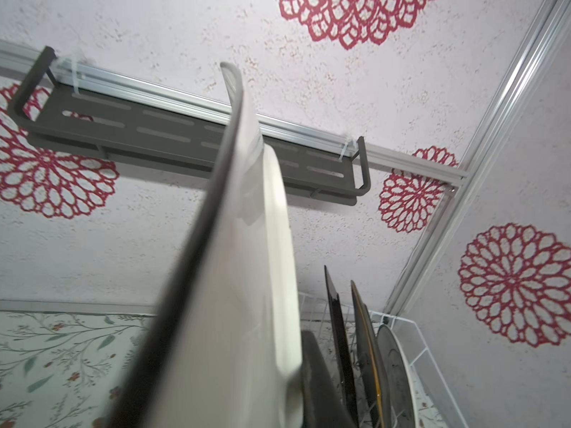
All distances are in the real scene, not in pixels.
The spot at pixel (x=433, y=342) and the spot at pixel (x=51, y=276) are 867 mm apart.
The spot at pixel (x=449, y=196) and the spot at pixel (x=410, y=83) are 278 mm apart.
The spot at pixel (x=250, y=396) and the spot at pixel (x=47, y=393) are 502 mm apart.
